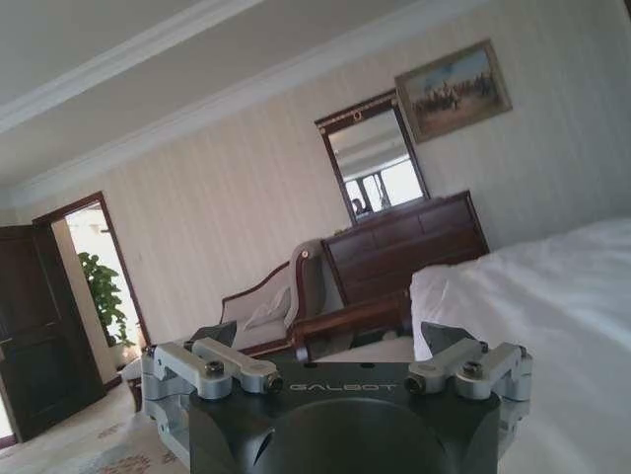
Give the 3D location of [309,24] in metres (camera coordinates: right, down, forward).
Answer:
(-0.021, -1.657, 2.938)

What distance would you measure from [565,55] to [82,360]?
5.25m

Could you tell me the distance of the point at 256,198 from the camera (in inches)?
142.06

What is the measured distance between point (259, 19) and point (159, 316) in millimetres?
2850

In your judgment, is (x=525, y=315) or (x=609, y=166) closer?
(x=525, y=315)

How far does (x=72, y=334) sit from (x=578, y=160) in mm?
4962

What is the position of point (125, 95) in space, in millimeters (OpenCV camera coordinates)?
(-1459, -1141, 3006)

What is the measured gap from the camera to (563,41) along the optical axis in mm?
3006

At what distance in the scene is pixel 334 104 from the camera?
341.4 centimetres

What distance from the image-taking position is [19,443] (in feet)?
10.83

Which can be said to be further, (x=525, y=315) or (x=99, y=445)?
(x=99, y=445)

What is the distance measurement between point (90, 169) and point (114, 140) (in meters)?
0.48

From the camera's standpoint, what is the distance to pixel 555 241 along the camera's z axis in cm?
121.7

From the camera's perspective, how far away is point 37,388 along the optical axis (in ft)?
11.58

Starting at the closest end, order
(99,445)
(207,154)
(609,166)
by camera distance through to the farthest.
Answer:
(99,445) < (609,166) < (207,154)

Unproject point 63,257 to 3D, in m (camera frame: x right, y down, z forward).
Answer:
(-2.710, 0.179, 4.186)

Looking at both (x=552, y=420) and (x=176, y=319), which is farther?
(x=176, y=319)

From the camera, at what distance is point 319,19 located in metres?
2.93

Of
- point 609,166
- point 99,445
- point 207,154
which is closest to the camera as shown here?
point 99,445

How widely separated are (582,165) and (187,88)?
3.26 meters

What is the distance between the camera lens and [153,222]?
383.5 cm

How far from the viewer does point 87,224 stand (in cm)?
408.7

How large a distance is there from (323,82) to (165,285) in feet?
8.09
